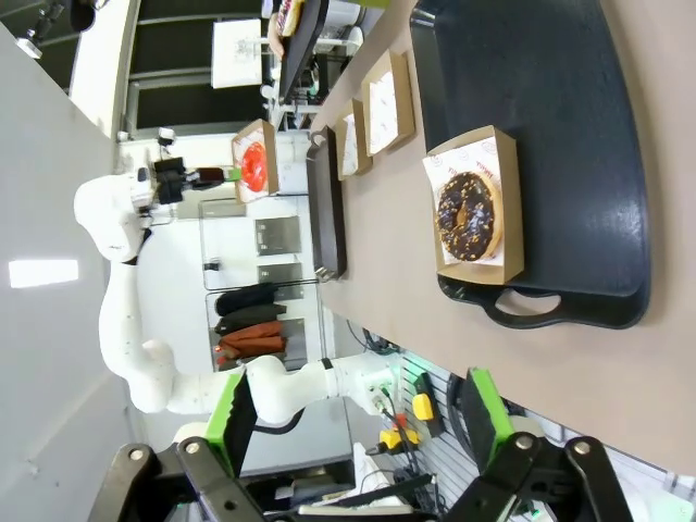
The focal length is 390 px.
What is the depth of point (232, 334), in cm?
386.3
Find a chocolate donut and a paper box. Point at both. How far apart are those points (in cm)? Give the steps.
Chocolate donut: pixel (470, 216), depth ≈ 38.0 cm
Paper box: pixel (353, 160), depth ≈ 78.5 cm
Gap in the image plane ≈ 20.3 cm
Depth gap = 78.5 - 38.0 = 40.5 cm
Distance = √(gap in the image plane² + depth gap²) = √(20.3² + 40.5²) = 45.3 cm
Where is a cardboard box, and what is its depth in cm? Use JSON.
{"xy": [389, 122], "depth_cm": 60.1}
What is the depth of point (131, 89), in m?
3.87
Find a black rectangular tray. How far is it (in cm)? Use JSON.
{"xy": [530, 70], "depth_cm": 30.4}
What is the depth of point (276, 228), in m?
4.27
